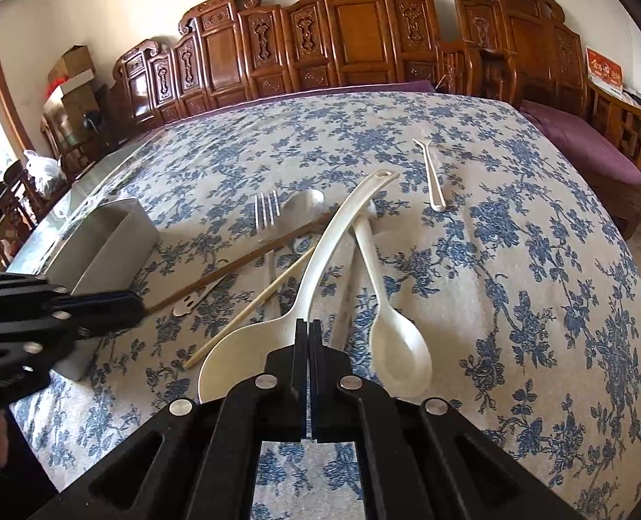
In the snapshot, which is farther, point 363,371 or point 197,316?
point 197,316

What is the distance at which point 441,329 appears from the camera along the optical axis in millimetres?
157

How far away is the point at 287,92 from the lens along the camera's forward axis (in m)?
1.122

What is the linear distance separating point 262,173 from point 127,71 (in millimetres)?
1887

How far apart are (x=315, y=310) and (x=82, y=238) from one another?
32.4 centimetres

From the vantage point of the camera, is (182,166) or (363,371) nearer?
(363,371)

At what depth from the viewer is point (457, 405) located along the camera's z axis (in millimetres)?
124

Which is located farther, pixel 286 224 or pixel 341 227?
pixel 286 224

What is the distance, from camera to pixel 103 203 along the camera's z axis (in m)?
0.403

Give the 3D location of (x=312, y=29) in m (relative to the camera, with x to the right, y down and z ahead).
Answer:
(-0.022, -1.054, 0.904)

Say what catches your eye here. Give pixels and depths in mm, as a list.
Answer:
- big white spoon (313, 266): 133 mm
- brown chopstick (238, 264): 225 mm
- blue-flowered tablecloth (507, 238): 195 mm
- fork (267, 209): 272 mm
- metal holder (106, 242): 200 mm

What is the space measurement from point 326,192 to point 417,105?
1.104 ft

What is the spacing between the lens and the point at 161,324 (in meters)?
0.194

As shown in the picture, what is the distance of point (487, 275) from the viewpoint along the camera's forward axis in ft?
0.577

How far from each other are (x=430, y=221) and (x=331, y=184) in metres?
0.115

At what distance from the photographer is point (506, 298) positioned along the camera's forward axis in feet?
0.524

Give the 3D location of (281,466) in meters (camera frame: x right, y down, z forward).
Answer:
(-0.020, 0.113, 0.116)

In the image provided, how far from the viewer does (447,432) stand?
5.5cm
